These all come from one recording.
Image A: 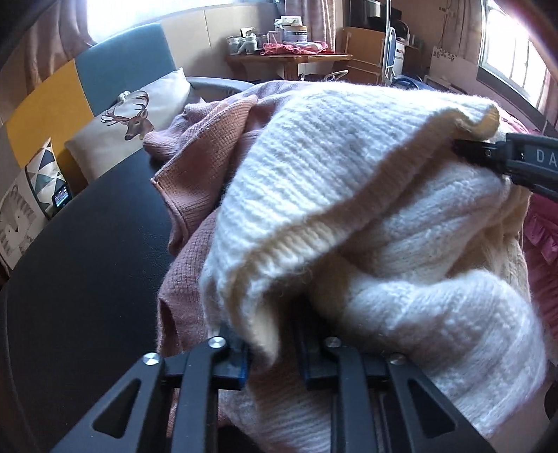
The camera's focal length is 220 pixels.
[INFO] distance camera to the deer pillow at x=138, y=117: 50.6 cm
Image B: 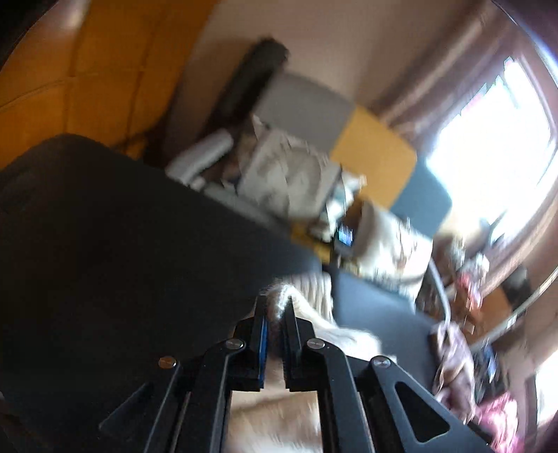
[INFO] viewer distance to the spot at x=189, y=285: 28.8 cm
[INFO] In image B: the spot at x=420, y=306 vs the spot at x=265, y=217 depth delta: 14.0 cm
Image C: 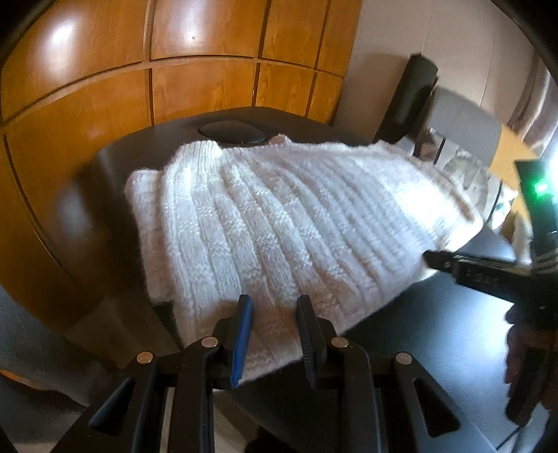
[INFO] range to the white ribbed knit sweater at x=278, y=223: 15.5 cm
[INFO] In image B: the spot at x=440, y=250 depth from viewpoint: 126.3 cm
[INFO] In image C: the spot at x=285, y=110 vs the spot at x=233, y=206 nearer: the spot at x=233, y=206
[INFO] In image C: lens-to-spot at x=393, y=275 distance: 14.1 cm
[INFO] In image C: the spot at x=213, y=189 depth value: 17.5 cm
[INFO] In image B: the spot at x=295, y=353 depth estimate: 7.6 cm
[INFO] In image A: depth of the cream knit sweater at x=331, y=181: 7.1 cm
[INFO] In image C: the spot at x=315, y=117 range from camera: 99.8 cm
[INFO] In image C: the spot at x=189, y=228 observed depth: 14.0 cm
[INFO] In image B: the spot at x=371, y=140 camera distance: 81.7 cm
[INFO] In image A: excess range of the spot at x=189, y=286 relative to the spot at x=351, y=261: 3.9 cm
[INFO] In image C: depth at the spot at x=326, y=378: 6.0 cm
